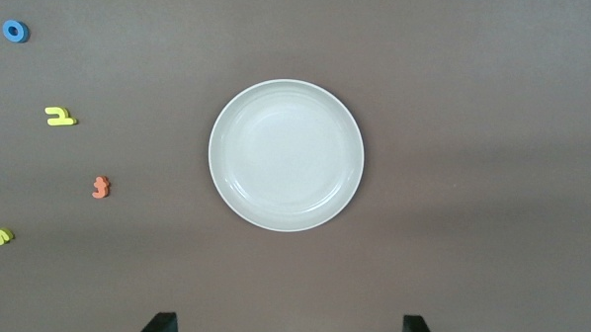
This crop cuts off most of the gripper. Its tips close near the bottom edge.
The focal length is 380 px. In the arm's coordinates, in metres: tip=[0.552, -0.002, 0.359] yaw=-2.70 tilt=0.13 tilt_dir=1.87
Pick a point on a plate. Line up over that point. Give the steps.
Plate: pixel (287, 152)
Spot straight below the gripper: (312, 165)
Offset right in the image ≈ -0.033 m
Offset up in the image ≈ 0.017 m
Image right, in the arm's axes = (cos(yaw), sin(yaw)) = (cos(-2.70), sin(-2.70)) = (-0.904, -0.427)
Image up, in the arm's axes = (-sin(yaw), cos(yaw)) = (0.427, -0.904)
Move = offset right * image right + offset up * image up = -0.033 * (-0.904, -0.427) + 0.017 * (0.427, -0.904) = (0.037, -0.001) m
New position = tip + move = (0.552, -0.002) + (0.037, -0.001) = (0.589, -0.003) m
Distance to move = sqrt(0.037^2 + (-0.001)^2) = 0.037 m
Lined up already (within 0.02 m)? 0.037 >= 0.02, so no
